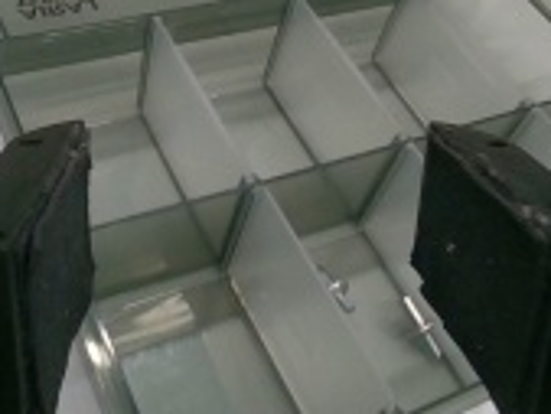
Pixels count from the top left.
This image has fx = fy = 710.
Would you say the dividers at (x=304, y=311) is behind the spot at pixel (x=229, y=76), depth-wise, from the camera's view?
No
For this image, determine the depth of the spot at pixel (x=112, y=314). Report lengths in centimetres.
18.9
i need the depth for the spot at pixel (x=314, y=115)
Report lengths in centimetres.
23.2
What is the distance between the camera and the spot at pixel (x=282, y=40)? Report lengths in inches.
9.3
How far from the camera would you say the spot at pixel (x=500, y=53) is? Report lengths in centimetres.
28.0
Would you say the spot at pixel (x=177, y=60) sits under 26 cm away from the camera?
Yes
